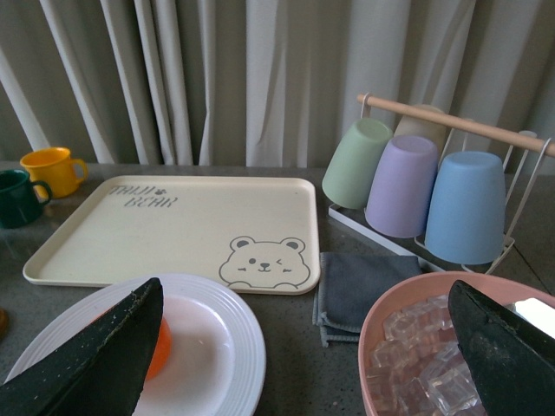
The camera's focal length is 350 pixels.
(1) Would the hand remain short of the cup rack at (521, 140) following a 50 cm forward move along its axis?
Solution: No.
(2) Would the hand remain short of the grey cloth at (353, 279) following a 17 cm forward move along its axis?
Solution: Yes.
(3) Would the hand remain short of the plate at (212, 373) following a 20 cm forward move along its axis?
Solution: No.
(4) How much do the fingers need to go left or right to get in line with the plate at (212, 373), in cm? Answer in a sentence.
Solution: With respect to the gripper tips, the lateral displacement of the plate at (212, 373) is 7 cm to the left.
(5) sideways move needed to align with the cup rack, in cm? Answer in a sentence.
Solution: I need to move sideways to line up with the cup rack, and the move is 25 cm to the right.
(6) In this wrist-cam shot, should you move up or down to point straight at the plate at (212, 373)? Answer in a sentence.
Solution: To be aimed dead at the plate at (212, 373), I should move in my camera view down.
(7) In image terms, is the grey cloth left of the end effector?
Solution: No.
